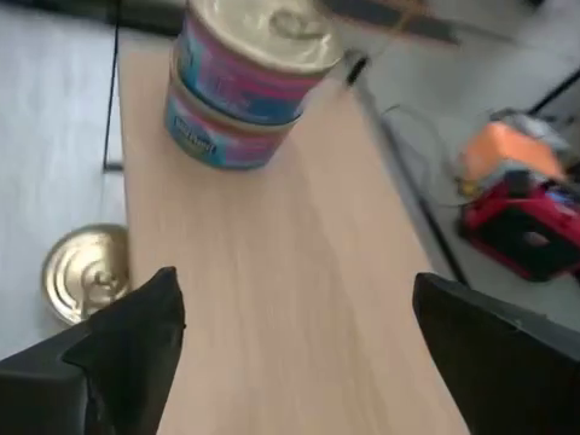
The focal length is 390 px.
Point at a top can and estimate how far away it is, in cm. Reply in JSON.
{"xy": [273, 30], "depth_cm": 19.9}
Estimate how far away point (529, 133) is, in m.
2.49
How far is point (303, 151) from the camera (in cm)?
29.0
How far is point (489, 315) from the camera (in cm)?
7.7
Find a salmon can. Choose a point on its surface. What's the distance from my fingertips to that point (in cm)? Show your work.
Where the fingertips would meet: at (309, 287), depth ≈ 10.9 cm
Salmon can: at (260, 52), depth ≈ 18.5 cm
Forward = object depth − fingertip depth = 18.5 − 10.9 = 7.6 cm
Right of the fingertips ≈ -1.6 cm
Down from the fingertips ≈ -9.8 cm
Total distance = √(forward² + right² + down²) = √(7.6² + (-1.6)² + (-9.8)²) = 12.5 cm
